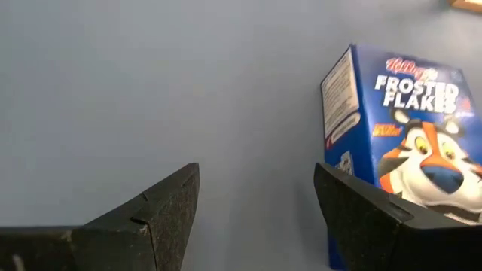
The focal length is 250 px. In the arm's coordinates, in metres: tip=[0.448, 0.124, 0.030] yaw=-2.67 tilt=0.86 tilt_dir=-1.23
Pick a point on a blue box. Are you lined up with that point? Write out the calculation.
Blue box: at (395, 150)
Going straight down, the gripper lands at: (252, 189)
Gap right in the image ≈ 0.054 m
Gap up in the image ≈ 0.006 m
Image right, in the arm's axes = (cos(yaw), sin(yaw)) = (cos(-2.67), sin(-2.67)) = (-0.891, -0.454)
Image up, in the arm's axes = (-sin(yaw), cos(yaw)) = (0.454, -0.891)
Move = gap right × image right + gap up × image up = 0.054 × (-0.891, -0.454) + 0.006 × (0.454, -0.891) = (-0.045, -0.030) m
Target = tip + move = (0.448, 0.124) + (-0.045, -0.030) = (0.403, 0.094) m
Distance to move = √((-0.045)² + (-0.030)²) = 0.054 m
Lined up (within 0.02 m)? 0.054 ≥ 0.02, so no
